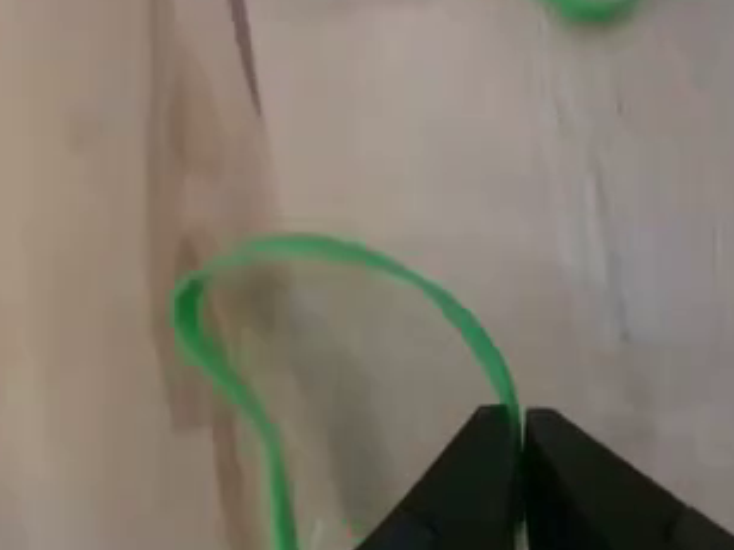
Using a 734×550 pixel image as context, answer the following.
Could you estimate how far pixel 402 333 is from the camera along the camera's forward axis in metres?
0.12

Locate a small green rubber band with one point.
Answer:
(323, 335)

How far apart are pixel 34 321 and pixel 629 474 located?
0.10m

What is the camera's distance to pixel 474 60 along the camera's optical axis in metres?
0.13

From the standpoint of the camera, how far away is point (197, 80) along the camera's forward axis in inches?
5.32

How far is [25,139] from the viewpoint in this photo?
139 mm

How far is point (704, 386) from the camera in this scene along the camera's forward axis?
4.58 inches

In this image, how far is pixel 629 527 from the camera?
67 mm

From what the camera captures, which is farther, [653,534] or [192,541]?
[192,541]

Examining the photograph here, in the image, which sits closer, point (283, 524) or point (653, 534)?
point (653, 534)

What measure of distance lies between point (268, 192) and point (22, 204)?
42 millimetres

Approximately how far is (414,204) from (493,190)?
0.51 inches

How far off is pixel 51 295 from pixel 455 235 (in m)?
0.07

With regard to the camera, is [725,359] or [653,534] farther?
[725,359]

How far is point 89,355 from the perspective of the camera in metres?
0.13

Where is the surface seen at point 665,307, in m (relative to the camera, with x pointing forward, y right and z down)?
(0.119, 0.048, 0.005)

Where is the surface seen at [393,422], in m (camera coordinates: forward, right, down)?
(0.124, 0.004, 0.024)

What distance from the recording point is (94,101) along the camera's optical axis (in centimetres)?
13.8
